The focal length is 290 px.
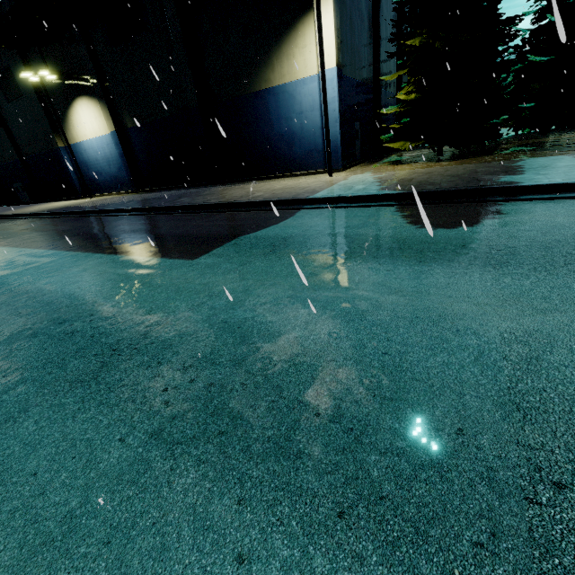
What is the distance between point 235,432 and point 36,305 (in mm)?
5075

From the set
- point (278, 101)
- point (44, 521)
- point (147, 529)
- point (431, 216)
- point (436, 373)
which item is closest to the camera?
point (147, 529)

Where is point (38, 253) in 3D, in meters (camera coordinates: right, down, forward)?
(-7.88, -1.06, 9.09)

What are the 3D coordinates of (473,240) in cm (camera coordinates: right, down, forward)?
(319, -81, 495)

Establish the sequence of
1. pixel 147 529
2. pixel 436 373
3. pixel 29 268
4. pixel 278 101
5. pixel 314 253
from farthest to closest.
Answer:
pixel 278 101
pixel 29 268
pixel 314 253
pixel 436 373
pixel 147 529

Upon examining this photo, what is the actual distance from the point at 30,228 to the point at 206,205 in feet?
34.5

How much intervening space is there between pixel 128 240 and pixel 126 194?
22134 millimetres

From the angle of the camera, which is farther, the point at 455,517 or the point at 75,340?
the point at 75,340

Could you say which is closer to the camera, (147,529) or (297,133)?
(147,529)

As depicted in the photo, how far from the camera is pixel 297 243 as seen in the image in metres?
6.18

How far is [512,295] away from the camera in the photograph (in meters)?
3.30

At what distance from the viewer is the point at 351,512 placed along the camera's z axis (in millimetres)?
1613

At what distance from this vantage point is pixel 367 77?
2170 centimetres

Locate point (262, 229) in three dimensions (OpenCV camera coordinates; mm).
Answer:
(-667, -1564, 7762)

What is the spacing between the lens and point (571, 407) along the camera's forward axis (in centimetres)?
198

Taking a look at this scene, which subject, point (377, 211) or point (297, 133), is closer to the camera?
point (377, 211)

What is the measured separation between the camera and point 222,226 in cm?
879

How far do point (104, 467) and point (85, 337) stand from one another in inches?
91.3

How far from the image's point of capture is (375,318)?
129 inches

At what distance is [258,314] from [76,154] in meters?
36.4

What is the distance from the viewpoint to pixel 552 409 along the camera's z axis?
199cm

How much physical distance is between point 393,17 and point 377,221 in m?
31.8

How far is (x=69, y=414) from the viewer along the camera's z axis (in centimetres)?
261
